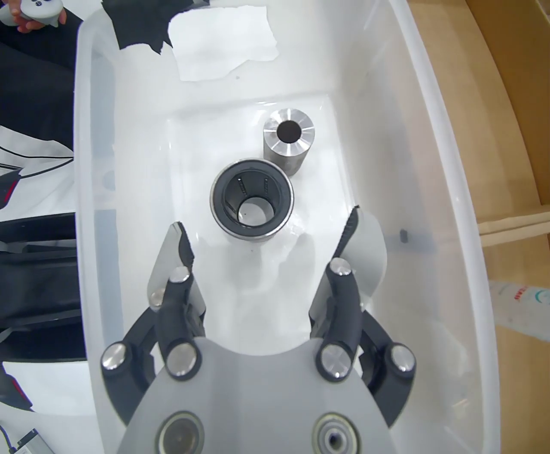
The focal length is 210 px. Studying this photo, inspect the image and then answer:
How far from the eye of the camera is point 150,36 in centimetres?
12.7

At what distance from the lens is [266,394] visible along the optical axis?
0.165ft

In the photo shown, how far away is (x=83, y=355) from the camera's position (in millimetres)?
405

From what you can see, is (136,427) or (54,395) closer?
(136,427)

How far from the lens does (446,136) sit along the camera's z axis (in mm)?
100

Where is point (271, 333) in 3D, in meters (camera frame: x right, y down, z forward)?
(0.003, 0.103, 0.181)

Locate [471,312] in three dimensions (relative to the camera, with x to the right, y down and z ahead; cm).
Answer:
(10.1, 4.7, 9.3)

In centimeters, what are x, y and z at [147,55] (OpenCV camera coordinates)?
(-8.5, -11.5, 13.9)

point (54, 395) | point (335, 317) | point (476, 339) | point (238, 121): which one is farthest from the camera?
point (54, 395)

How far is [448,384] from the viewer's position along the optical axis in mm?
109

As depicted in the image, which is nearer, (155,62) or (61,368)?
(155,62)

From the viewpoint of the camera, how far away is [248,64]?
0.161 meters

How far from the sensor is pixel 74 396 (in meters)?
0.377

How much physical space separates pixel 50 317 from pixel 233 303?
0.560 meters

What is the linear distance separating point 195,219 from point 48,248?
59.1 cm

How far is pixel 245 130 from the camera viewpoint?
202mm

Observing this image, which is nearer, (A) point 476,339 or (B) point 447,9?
(A) point 476,339

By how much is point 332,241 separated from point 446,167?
0.352 feet

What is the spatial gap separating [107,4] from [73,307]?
2.047 feet

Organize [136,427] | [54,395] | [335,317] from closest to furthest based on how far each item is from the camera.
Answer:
[136,427], [335,317], [54,395]

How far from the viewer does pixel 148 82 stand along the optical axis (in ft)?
0.531

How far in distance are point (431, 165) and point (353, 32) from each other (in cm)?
11.8

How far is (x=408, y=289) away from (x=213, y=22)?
0.722 ft
